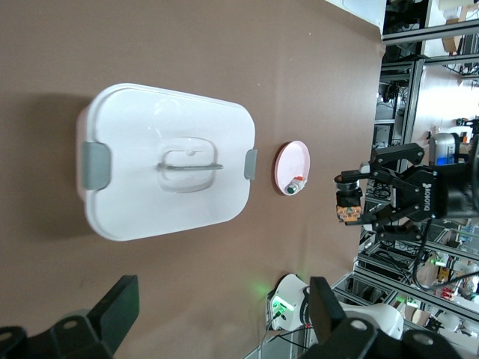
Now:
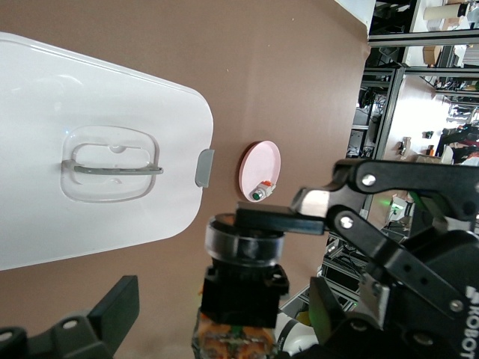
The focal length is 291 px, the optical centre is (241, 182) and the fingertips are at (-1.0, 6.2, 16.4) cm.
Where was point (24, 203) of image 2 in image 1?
[137, 193]
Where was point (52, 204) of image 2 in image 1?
[152, 194]
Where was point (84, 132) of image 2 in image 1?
[169, 142]
